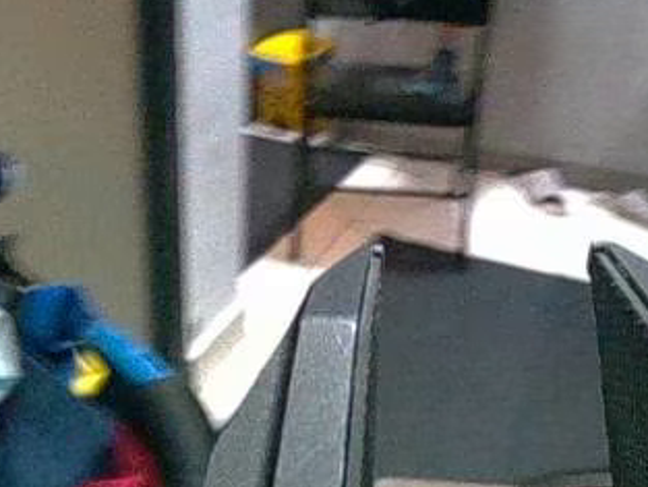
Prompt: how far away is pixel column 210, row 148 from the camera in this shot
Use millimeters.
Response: roughly 1330 millimeters

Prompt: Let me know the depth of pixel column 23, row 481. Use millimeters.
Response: roughly 312 millimeters

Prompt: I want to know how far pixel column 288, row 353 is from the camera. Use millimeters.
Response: roughly 86 millimeters

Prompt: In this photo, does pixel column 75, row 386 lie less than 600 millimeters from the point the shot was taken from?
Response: yes

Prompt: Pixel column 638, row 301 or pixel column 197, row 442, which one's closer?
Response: pixel column 638, row 301

